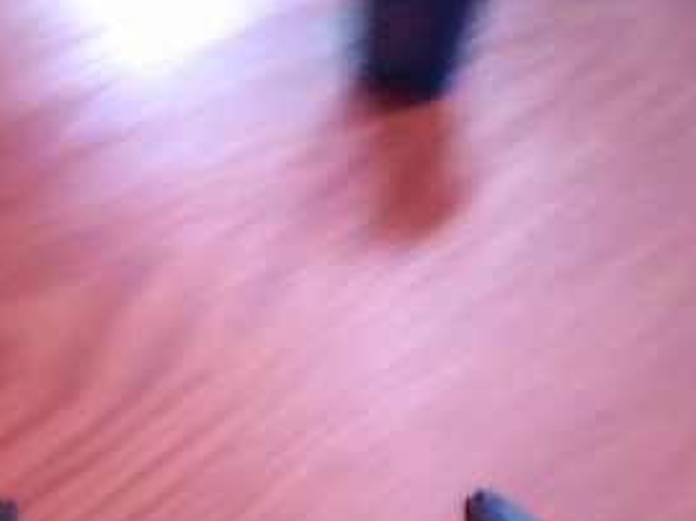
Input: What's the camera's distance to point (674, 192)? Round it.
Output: ~25 centimeters.
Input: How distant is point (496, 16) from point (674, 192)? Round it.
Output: ~7 centimeters.
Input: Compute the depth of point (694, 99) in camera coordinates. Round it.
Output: ~28 centimeters.
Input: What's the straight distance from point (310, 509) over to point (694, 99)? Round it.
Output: ~14 centimeters.
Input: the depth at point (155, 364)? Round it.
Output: ~20 centimeters.
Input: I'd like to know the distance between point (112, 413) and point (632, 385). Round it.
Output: ~9 centimeters.
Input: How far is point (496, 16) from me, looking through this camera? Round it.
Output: ~29 centimeters.
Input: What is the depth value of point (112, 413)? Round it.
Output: ~19 centimeters.
